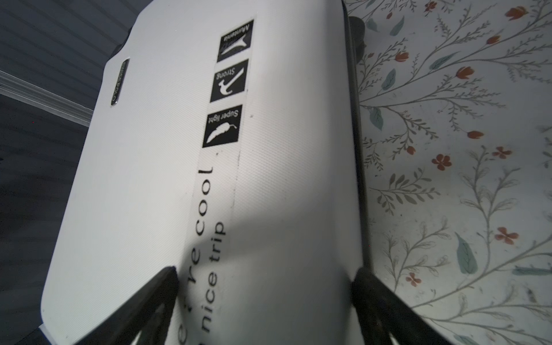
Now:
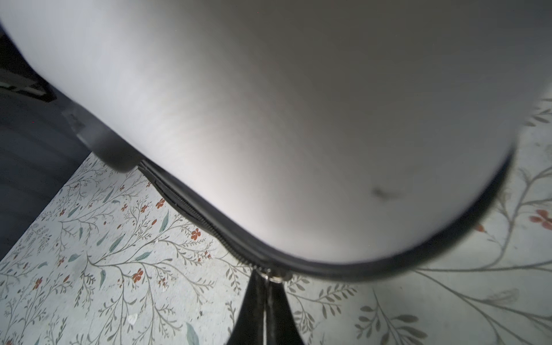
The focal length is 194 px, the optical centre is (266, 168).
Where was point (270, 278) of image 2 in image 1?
moved
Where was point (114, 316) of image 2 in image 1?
out of view
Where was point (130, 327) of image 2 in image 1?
out of view
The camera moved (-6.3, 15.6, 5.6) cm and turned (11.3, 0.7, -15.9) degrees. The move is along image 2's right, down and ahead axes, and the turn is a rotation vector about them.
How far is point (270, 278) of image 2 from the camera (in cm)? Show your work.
In image 1: it moved, so can't triangulate
Depth ≈ 8.1 cm
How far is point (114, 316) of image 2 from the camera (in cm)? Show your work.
In image 1: out of view, so can't triangulate
Depth ≈ 22.2 cm
